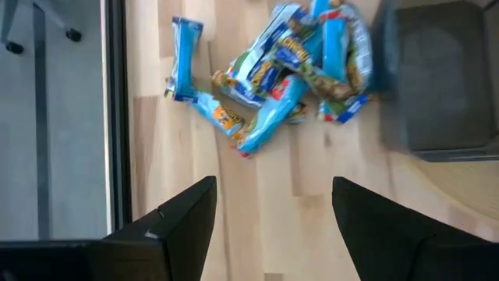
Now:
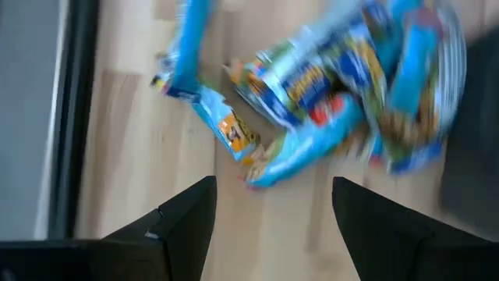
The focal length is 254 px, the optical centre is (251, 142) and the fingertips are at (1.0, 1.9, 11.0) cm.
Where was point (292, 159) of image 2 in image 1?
[264, 126]
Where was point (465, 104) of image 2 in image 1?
[377, 65]
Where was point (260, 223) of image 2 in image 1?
[256, 180]
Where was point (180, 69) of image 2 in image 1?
[180, 81]
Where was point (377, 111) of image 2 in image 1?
[313, 81]
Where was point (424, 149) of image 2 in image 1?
[357, 100]
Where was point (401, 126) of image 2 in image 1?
[331, 87]
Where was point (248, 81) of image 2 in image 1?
[227, 82]
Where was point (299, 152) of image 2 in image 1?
[268, 120]
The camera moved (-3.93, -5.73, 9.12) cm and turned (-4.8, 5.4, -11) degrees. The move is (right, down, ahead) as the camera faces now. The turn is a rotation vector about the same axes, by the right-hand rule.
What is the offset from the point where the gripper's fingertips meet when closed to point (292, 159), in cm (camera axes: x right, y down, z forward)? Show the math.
Match in image 1: (264, 126)
Lens distortion: small
Without the rotation = (264, 126) rotated by (4.8, -5.4, 11) degrees = (245, 105)
Disparity in y = 105 - 159 = -54 px
Pixels from centre = 105 - 142 = -37 px
Depth = (focal length × move down - pixels from centre × move ahead) / disparity = (254 × (-5.73) - (-37) × 9.12) / (-54) = (-1455.42 - (-337.44)) / (-54) = -1117.98 / (-54) = 20.7 cm
Right of the camera = (x - centre x) × depth / focal length = (292 - 251) × 20.7 / 254 = 3.3 cm
Down from the camera = (y - centre y) × depth / focal length = (159 - 142) × 20.7 / 254 = 1.4 cm
From the fingertips = (right, down, depth) - fingertips = (3.3, 1.4, 20.7) - (1.0, 1.9, 11.0) = (2.3, -0.5, 9.7) cm
Is that point where the fingertips would close? no
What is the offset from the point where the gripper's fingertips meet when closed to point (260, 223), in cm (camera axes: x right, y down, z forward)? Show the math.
Match in image 1: (256, 180)
Lens distortion: small
Without the rotation = (256, 180) rotated by (4.8, -5.4, 11) degrees = (227, 157)
Disparity in y = 157 - 223 = -66 px
Pixels from centre = 157 - 142 = 15 px
Depth = (focal length × move down - pixels from centre × move ahead) / disparity = (254 × (-5.73) - 15 × 9.12) / (-66) = (-1455.42 - 136.8) / (-66) = -1592.22 / (-66) = 24.1 cm
Right of the camera = (x - centre x) × depth / focal length = (260 - 251) × 24.1 / 254 = 0.9 cm
Down from the camera = (y - centre y) × depth / focal length = (223 - 142) × 24.1 / 254 = 7.7 cm
From the fingertips = (right, down, depth) - fingertips = (0.9, 7.7, 24.1) - (1.0, 1.9, 11.0) = (-0.1, 5.8, 13.1) cm
Is that point where the fingertips would close? no
